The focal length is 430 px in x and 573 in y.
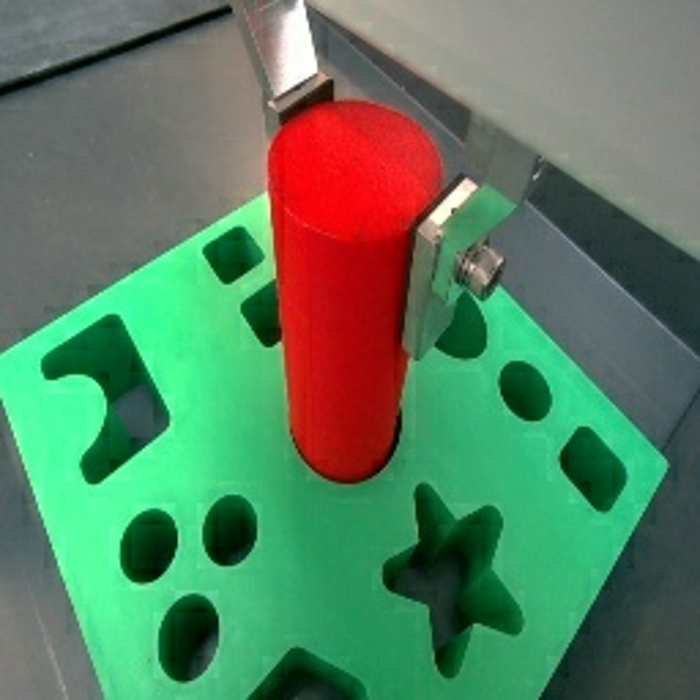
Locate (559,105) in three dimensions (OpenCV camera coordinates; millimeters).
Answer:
(34, -29, 66)

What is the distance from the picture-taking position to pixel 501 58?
0.070 m

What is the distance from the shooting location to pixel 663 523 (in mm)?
216

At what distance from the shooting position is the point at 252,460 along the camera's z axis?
0.610 ft

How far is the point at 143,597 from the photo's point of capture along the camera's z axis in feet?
0.520

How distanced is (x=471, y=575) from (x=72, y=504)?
17.6 centimetres

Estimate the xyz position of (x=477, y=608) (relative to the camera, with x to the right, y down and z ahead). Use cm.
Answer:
(6.2, 8.9, 19.4)

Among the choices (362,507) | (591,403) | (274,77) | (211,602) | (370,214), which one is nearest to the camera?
(370,214)

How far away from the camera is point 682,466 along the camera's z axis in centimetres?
23.6

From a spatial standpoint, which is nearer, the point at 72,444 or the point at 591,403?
the point at 72,444

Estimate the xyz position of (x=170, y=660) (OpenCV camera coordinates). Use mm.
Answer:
(-66, 90, 162)

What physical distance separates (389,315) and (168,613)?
11.8cm

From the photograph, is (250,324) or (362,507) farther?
(250,324)

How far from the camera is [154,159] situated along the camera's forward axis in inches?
13.60

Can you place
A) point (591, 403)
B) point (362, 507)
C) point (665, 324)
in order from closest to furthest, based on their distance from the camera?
1. point (362, 507)
2. point (591, 403)
3. point (665, 324)

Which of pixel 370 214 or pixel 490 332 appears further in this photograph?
pixel 490 332

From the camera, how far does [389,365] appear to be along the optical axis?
0.464 ft

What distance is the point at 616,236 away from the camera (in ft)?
1.056

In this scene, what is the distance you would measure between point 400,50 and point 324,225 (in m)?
0.035

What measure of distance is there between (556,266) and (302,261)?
0.279 meters

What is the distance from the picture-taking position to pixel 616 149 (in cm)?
6.4

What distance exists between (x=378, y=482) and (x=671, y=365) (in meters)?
0.243

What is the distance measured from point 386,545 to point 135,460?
0.360 ft
